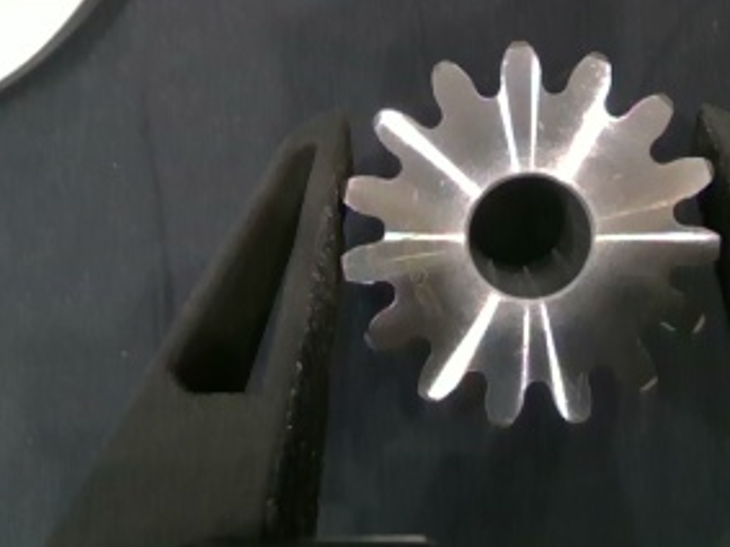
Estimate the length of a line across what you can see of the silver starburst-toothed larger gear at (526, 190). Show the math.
Actual size ~ 4.4 cm
Opposite edges: (517, 44), (539, 379)
Apparent size = sqrt((539 - 517)**2 + (379 - 44)**2) = 336 px
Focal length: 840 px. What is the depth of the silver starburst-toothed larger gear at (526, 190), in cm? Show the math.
Distance from the camera = focal length * actual size / apparent size = 840 * 4.4 / 336 = 11.0 cm
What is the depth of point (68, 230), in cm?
15.7
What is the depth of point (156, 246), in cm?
15.7
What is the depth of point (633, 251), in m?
0.105
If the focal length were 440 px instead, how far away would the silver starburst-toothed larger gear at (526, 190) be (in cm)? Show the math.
Distance from the camera = focal length * actual size / apparent size = 440 * 4.4 / 336 = 5.8 cm
